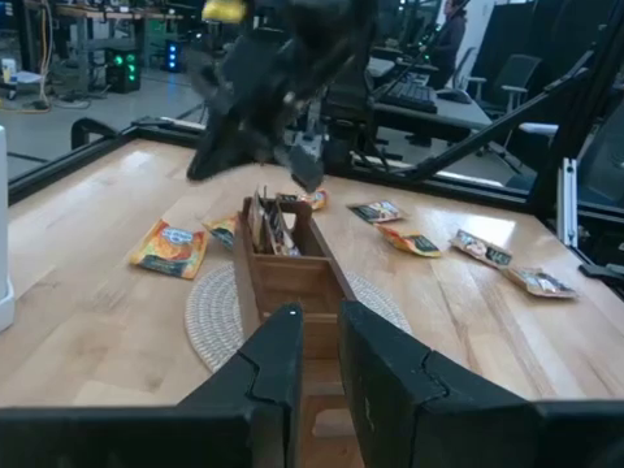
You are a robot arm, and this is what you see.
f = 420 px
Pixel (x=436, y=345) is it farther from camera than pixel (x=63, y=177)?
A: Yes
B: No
B
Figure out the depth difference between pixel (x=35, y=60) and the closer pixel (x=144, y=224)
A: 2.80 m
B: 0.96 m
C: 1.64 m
A
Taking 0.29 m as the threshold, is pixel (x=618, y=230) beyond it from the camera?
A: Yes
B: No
A
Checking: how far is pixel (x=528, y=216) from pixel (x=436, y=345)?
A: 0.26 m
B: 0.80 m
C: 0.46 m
C
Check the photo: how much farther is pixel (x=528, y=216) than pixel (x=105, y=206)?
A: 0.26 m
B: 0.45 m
A
